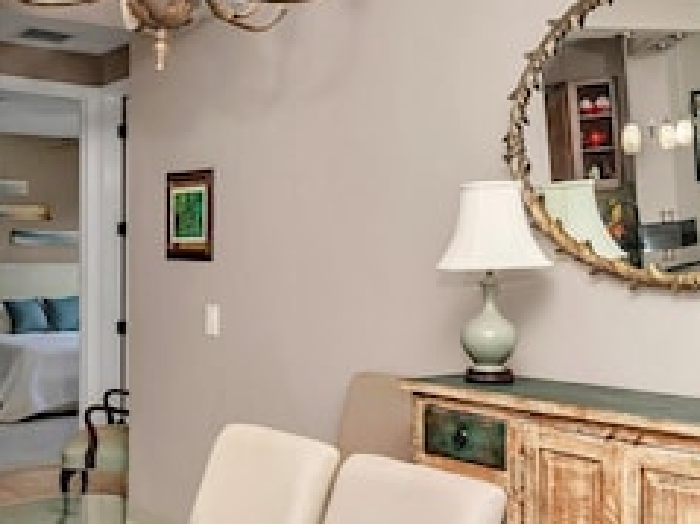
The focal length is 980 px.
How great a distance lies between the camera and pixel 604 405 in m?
2.27

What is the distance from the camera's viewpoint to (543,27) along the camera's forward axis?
283 cm

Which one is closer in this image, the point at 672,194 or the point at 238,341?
the point at 672,194

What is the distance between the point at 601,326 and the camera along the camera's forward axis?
2.67 metres

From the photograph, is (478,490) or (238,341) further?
(238,341)

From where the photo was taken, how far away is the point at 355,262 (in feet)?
11.4

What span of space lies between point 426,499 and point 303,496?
40cm

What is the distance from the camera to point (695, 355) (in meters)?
2.45

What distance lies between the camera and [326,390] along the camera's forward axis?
141 inches

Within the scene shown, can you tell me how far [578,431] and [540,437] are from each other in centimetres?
11

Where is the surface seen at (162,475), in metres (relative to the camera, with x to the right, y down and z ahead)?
(-0.86, 0.98, 4.43)

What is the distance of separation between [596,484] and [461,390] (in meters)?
0.47

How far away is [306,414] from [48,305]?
6.22 metres

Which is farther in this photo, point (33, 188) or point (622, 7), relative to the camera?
point (33, 188)

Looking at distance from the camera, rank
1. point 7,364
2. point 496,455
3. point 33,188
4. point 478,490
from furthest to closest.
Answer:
point 33,188 > point 7,364 > point 496,455 > point 478,490

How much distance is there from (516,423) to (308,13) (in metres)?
1.97

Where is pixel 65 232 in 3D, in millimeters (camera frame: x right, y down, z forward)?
(-2823, -284, 9675)

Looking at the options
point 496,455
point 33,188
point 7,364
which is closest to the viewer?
point 496,455

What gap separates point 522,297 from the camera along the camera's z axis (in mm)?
2899

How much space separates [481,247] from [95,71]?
3775 millimetres

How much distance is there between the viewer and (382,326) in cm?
337

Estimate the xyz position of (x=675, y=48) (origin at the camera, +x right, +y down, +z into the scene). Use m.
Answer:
(0.82, -0.54, 2.53)

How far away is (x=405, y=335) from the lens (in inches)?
129
